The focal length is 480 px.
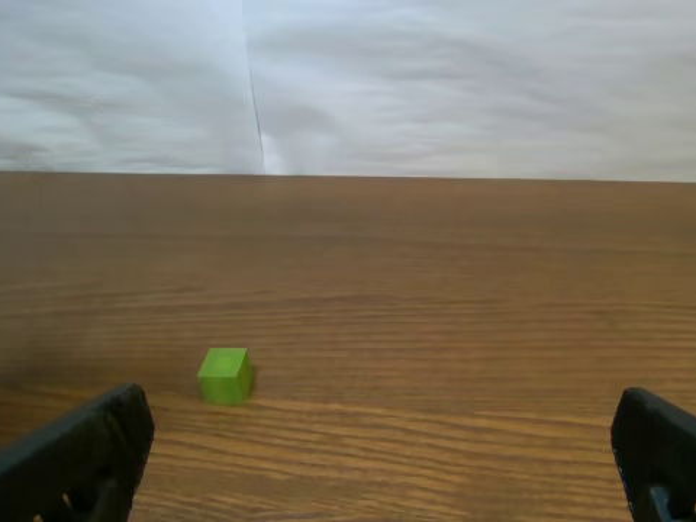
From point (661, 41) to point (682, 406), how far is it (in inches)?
16.46

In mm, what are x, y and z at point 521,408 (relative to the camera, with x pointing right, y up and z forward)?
(112, -95, 299)

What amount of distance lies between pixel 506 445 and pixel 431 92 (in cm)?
43.6

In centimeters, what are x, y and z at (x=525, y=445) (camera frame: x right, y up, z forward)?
(10.7, -11.1, 27.6)

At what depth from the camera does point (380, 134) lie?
61.6cm

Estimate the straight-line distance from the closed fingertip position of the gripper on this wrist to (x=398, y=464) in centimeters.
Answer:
19.6

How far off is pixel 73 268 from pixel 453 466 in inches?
16.29

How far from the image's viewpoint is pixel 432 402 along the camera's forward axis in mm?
310

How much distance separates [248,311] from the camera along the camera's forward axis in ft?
1.348

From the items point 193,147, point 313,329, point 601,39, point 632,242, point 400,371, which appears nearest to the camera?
point 400,371

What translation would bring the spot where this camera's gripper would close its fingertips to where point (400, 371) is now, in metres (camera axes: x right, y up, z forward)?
(0.031, -0.047, 0.236)

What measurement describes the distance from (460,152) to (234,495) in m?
0.485

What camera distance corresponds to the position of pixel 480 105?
1.882ft

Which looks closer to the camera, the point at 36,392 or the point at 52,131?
the point at 36,392

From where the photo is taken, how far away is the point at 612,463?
0.857ft

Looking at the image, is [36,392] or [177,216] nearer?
[36,392]

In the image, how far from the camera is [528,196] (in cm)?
55.9

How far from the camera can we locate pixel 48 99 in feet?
2.193

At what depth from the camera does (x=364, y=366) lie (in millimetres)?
343

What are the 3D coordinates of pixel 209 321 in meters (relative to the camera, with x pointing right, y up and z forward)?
(-0.114, -0.050, 0.401)

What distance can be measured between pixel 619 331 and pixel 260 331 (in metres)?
0.282

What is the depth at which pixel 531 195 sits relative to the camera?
0.563 meters

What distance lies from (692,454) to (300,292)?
0.369 metres

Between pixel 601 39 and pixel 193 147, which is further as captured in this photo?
pixel 193 147

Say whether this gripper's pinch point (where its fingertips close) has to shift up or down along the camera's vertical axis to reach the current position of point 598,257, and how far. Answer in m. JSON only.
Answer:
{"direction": "up", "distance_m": 0.035}

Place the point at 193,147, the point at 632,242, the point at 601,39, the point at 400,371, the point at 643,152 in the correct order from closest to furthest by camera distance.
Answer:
1. the point at 400,371
2. the point at 632,242
3. the point at 601,39
4. the point at 643,152
5. the point at 193,147

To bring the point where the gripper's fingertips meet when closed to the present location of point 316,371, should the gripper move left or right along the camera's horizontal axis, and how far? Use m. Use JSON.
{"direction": "left", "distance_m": 0.029}
